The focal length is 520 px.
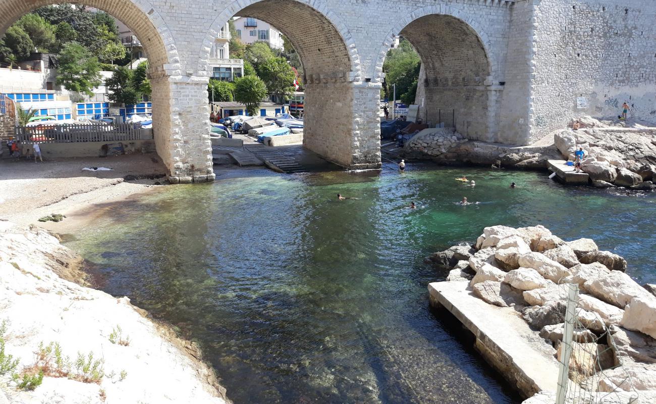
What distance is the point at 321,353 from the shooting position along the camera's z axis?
7730 millimetres

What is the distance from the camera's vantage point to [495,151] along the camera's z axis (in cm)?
2416

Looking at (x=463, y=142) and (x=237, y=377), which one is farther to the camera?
(x=463, y=142)

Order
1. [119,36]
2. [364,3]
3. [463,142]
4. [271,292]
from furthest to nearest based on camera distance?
[119,36]
[463,142]
[364,3]
[271,292]

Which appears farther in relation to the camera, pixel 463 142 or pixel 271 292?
pixel 463 142

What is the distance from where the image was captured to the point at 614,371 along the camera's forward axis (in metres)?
6.18

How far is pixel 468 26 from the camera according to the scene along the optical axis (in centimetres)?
2272

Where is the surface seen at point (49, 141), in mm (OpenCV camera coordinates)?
(-11450, -2497, 21219)

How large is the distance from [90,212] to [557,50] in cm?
2115

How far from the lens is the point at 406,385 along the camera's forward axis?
22.7 ft

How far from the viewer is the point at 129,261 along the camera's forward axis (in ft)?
37.1

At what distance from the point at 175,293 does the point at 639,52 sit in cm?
2675

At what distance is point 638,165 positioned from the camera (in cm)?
2169

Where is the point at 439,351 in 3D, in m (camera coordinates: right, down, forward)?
(1.68, 2.26, 7.80)

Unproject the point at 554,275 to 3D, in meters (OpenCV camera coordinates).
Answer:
(4.01, 1.30, 9.16)

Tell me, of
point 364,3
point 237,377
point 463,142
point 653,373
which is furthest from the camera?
point 463,142

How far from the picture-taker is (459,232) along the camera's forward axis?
45.6 feet

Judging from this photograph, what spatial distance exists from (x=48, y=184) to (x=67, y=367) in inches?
527

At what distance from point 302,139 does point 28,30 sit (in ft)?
104

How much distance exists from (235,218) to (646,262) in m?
10.3

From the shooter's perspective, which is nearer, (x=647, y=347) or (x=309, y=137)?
(x=647, y=347)

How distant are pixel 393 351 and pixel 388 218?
25.0 feet

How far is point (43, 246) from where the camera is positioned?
35.7 feet
